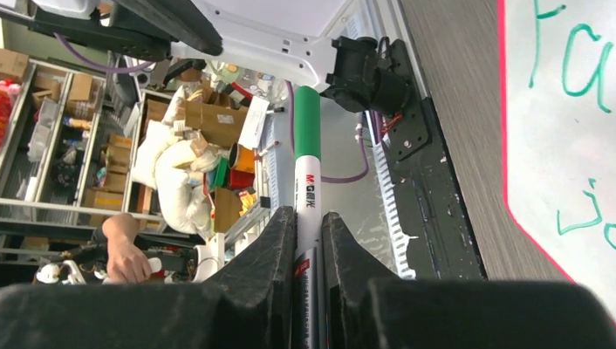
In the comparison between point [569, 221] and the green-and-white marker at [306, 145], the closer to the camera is the green-and-white marker at [306, 145].
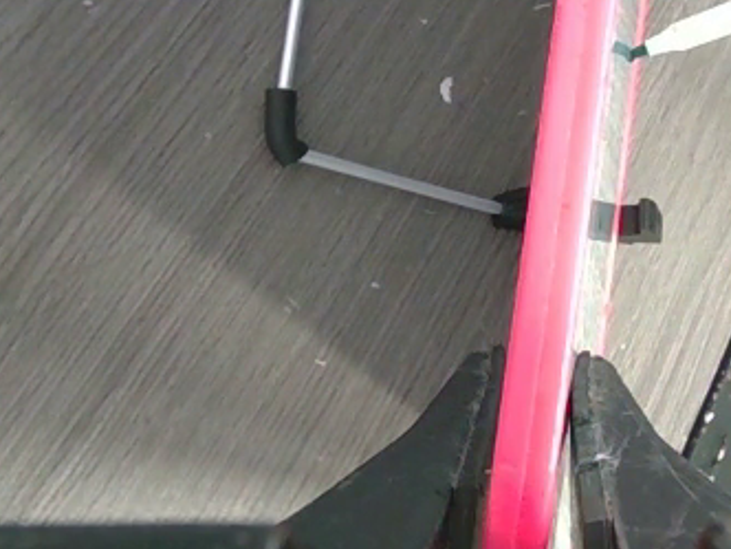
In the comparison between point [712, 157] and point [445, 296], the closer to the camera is point [445, 296].
